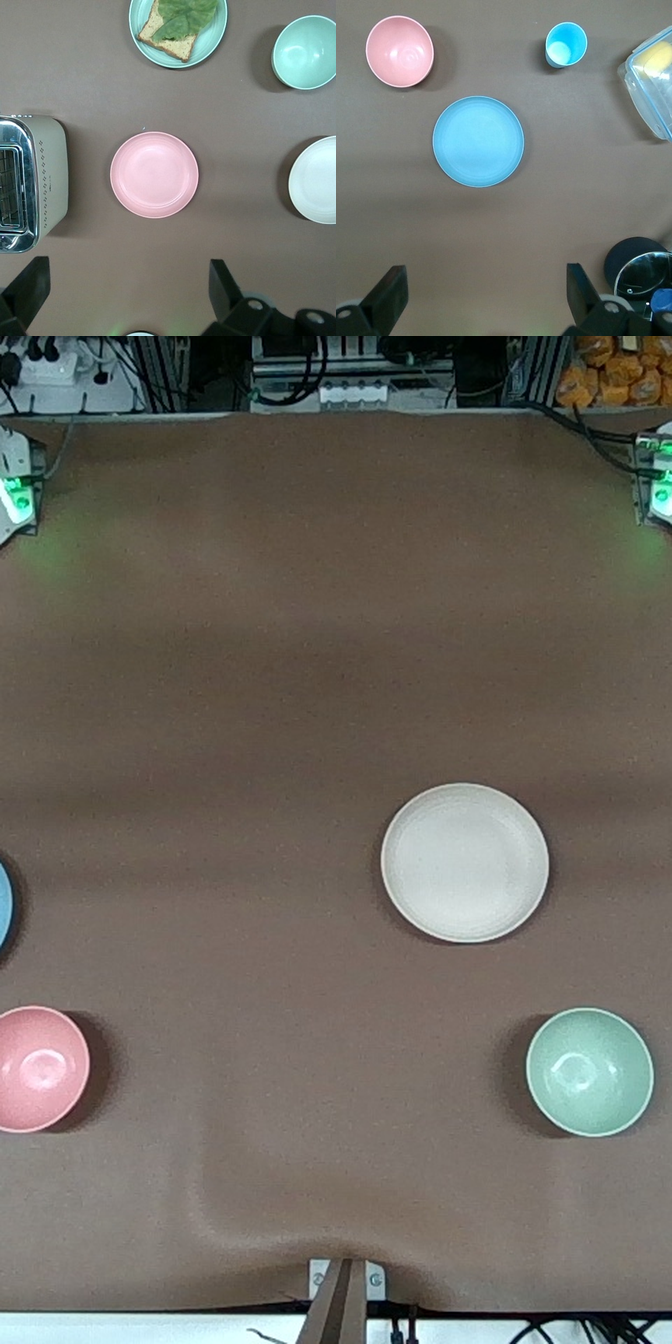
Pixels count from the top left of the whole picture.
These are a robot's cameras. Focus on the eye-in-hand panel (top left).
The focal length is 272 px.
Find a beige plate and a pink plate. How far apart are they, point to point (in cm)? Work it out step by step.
Beige plate: pixel (330, 179), depth: about 59.1 cm
Pink plate: pixel (153, 175), depth: about 63.0 cm
Offset across the image: about 38.7 cm
Depth offset = 63.0 - 59.1 = 3.9 cm
Total distance = sqrt(offset across the image^2 + depth offset^2) = sqrt(38.7^2 + 3.9^2) = 38.9 cm
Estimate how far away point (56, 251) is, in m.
0.682
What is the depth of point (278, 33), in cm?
56.1
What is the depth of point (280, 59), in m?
0.553
